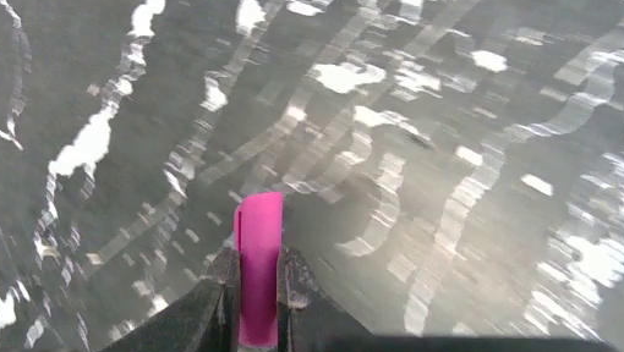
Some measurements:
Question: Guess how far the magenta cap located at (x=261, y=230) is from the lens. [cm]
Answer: 14.6cm

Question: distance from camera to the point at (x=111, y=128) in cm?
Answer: 20.0cm

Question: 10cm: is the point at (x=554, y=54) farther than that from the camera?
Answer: yes

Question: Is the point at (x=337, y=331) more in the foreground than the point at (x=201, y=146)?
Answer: yes

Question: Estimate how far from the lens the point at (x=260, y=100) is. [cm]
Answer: 20.0cm

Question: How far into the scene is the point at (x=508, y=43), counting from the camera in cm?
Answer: 20.1cm

